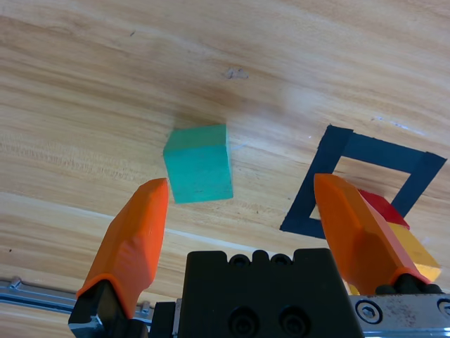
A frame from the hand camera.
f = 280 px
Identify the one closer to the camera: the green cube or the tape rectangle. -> The green cube
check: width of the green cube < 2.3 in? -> Yes
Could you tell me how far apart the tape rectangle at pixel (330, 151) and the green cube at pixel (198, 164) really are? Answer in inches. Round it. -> Approx. 4 in
